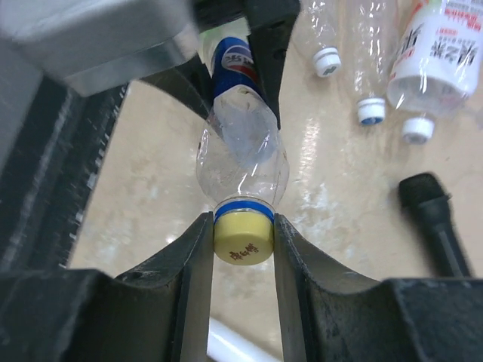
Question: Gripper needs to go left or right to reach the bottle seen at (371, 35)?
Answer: For the bottle seen at (371, 35), it's right.

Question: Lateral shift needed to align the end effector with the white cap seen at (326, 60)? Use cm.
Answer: Approximately 9.4 centimeters right.

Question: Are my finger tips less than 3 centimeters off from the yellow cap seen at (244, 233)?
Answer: yep

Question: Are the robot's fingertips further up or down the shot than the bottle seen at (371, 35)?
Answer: In the shot, the robot's fingertips appear further down.

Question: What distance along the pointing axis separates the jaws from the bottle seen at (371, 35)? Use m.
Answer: I'd say 0.282 meters.

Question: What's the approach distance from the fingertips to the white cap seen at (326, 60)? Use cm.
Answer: 25.3 centimeters along the approach axis.

